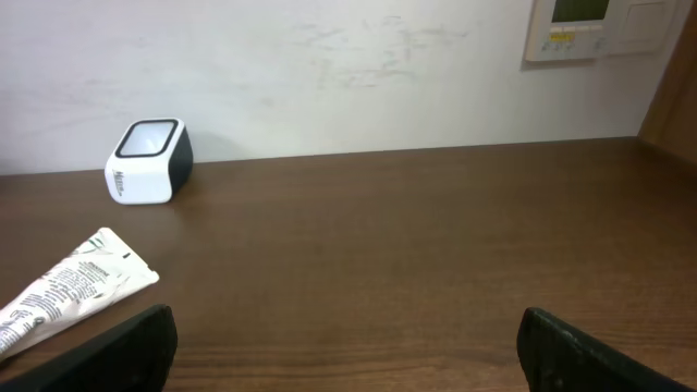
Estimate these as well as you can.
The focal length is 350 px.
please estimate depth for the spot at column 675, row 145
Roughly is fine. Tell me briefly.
578 mm, roughly.
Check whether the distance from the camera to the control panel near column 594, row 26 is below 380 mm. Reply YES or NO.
NO
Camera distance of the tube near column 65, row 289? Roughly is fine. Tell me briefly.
Somewhere near 306 mm.
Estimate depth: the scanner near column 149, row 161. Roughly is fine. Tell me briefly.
482 mm, roughly.
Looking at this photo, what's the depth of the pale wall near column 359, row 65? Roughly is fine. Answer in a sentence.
It's about 553 mm away.
